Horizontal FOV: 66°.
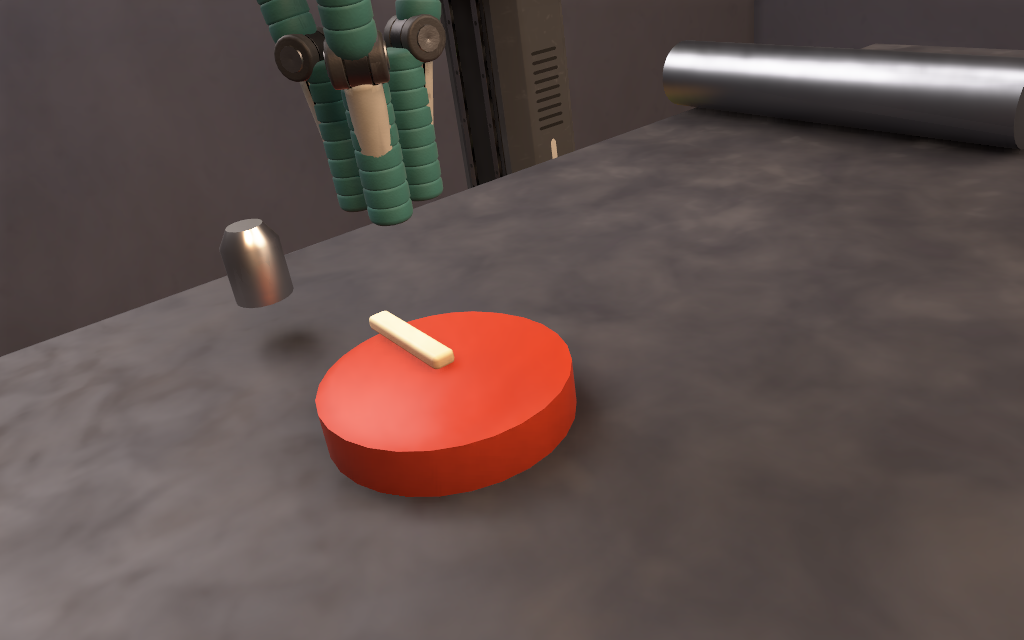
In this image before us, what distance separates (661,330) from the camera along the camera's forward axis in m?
0.33

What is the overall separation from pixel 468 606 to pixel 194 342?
0.22m

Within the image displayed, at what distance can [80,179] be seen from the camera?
1644mm

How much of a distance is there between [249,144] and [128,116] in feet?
0.85

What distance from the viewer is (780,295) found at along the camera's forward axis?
341 mm

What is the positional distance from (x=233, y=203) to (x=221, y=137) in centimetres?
15.2

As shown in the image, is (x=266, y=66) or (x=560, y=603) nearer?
(x=560, y=603)

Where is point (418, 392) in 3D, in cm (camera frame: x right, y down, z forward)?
(-3.1, 2.4, 26.8)

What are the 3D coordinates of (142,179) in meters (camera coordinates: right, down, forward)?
(-0.797, -0.303, 1.715)

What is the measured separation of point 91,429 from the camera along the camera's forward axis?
31.7cm

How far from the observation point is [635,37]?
2.44m

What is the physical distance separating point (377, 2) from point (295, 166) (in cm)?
44.1

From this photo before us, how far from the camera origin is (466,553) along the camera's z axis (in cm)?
22.9

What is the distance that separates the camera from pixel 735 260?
1.238 feet

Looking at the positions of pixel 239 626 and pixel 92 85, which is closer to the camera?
pixel 239 626

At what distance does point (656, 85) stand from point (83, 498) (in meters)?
2.50

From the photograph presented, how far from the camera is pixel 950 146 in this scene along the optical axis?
47.9 centimetres

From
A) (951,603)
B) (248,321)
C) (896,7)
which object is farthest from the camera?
(896,7)

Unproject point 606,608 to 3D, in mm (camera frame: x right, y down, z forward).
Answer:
(24, 74, 205)

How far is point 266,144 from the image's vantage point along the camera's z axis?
185.5cm

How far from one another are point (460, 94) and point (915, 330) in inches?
31.11

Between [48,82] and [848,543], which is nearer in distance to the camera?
[848,543]

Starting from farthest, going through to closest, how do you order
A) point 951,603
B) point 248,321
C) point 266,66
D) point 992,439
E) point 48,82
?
point 266,66
point 48,82
point 248,321
point 992,439
point 951,603
